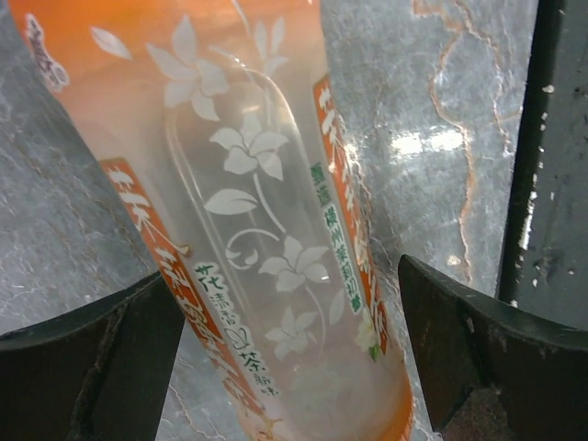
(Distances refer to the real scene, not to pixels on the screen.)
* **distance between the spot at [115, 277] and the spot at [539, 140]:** 0.179 m
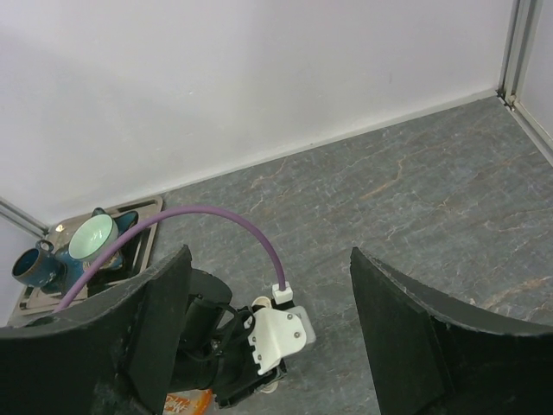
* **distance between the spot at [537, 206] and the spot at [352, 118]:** 0.366 m
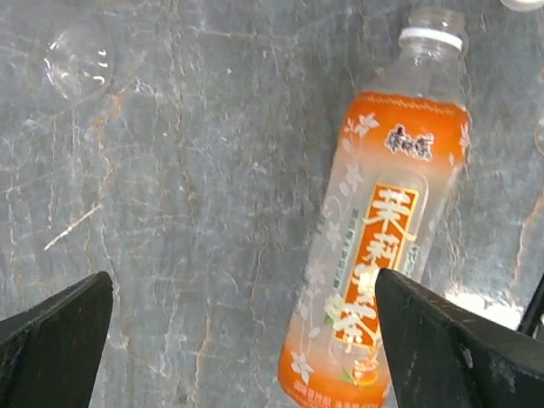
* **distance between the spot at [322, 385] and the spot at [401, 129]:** 0.134 m
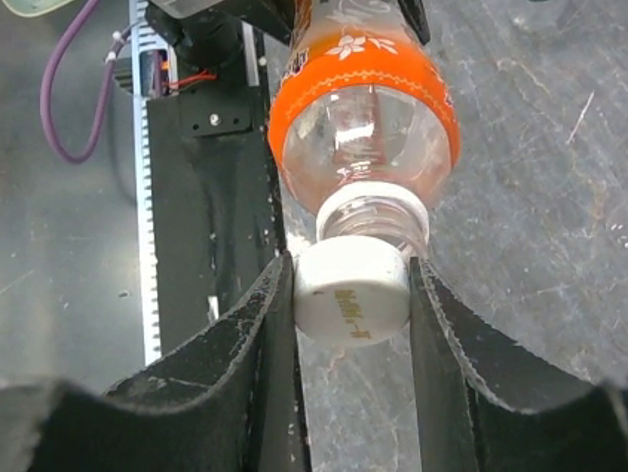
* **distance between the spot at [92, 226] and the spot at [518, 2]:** 0.469 m
